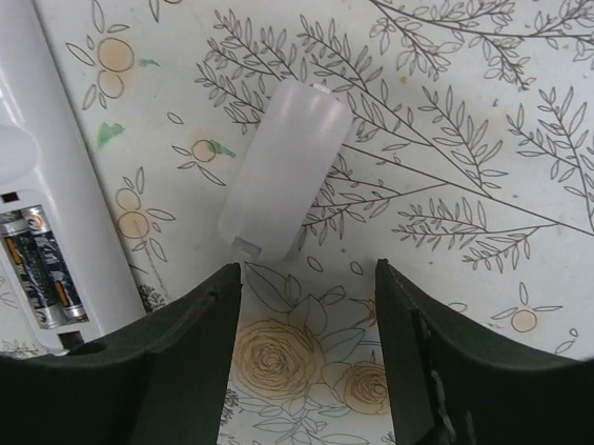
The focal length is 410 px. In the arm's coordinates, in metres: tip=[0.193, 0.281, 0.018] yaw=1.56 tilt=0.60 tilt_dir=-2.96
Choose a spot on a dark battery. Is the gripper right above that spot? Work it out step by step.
Dark battery: pixel (36, 221)
Spot straight below the gripper: (309, 268)
Offset right in the image ≈ -0.091 m
Offset up in the image ≈ 0.021 m
Image right, in the arm's axes = (cos(yaw), sin(yaw)) = (cos(1.56), sin(1.56)) = (0.011, 1.000)
Image up, in the arm's axes = (-sin(yaw), cos(yaw)) = (-1.000, 0.011)
Move = offset right × image right + offset up × image up = -0.091 × (0.011, 1.000) + 0.021 × (-1.000, 0.011) = (-0.022, -0.091) m
Target = tip + move = (0.193, 0.281) + (-0.022, -0.091) = (0.171, 0.190) m
Length of the move = √((-0.022)² + (-0.091)²) = 0.094 m
Lined up (within 0.02 m)? 0.094 ≥ 0.02, so no
